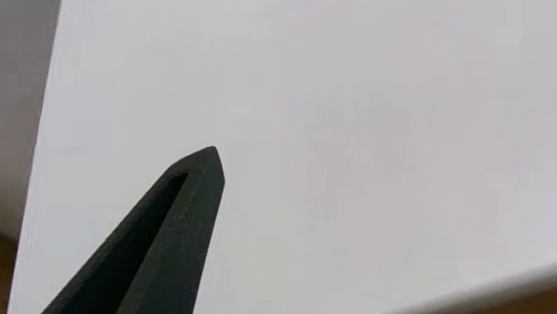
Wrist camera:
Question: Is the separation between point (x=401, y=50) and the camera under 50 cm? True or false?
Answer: True

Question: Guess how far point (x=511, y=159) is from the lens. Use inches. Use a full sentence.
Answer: Measured from the camera, point (x=511, y=159) is 12.9 in away.

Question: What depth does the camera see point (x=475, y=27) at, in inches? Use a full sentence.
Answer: From where the picture was taken, point (x=475, y=27) is about 15.5 in away.

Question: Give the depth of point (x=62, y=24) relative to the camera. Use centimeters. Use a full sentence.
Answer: Along the camera's viewing axis, point (x=62, y=24) is 58.2 cm out.

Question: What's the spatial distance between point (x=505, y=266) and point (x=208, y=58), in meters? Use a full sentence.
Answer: Point (x=505, y=266) and point (x=208, y=58) are 0.281 m apart.

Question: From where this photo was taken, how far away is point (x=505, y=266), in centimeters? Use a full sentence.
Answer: The depth of point (x=505, y=266) is 29.4 cm.

